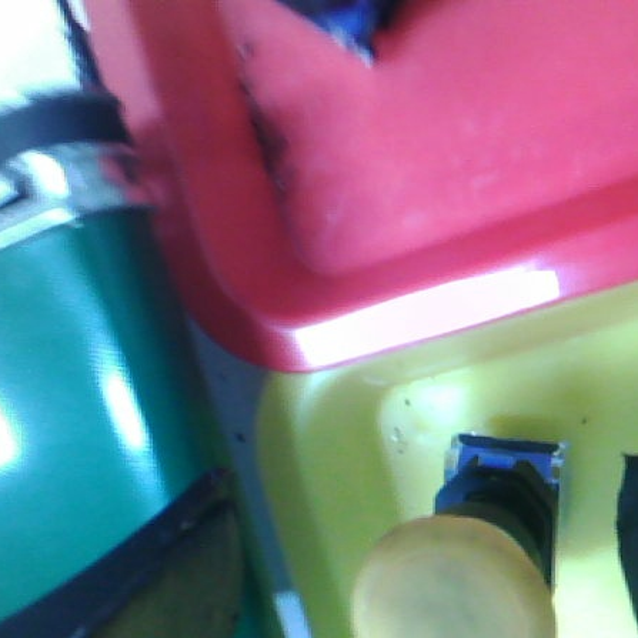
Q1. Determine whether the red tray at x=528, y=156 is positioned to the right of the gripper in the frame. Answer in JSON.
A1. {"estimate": true}

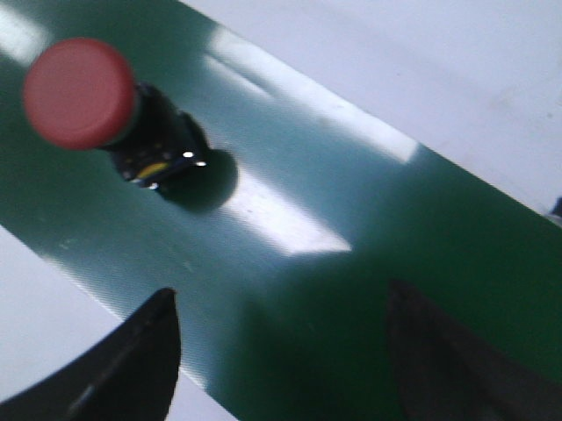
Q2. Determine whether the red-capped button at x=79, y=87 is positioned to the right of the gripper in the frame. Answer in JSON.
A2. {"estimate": false}

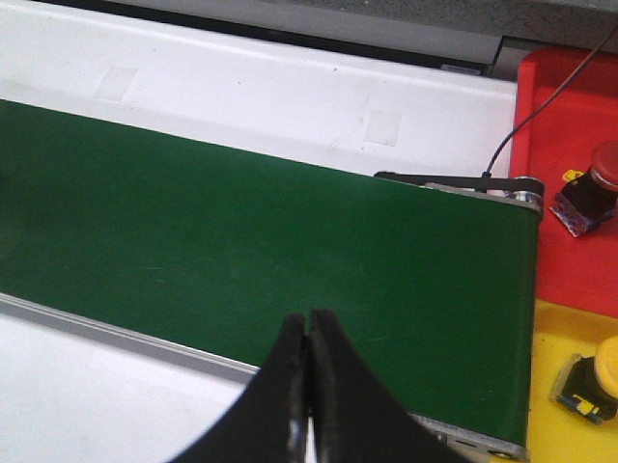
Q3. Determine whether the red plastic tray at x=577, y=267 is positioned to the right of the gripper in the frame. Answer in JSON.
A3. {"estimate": true}

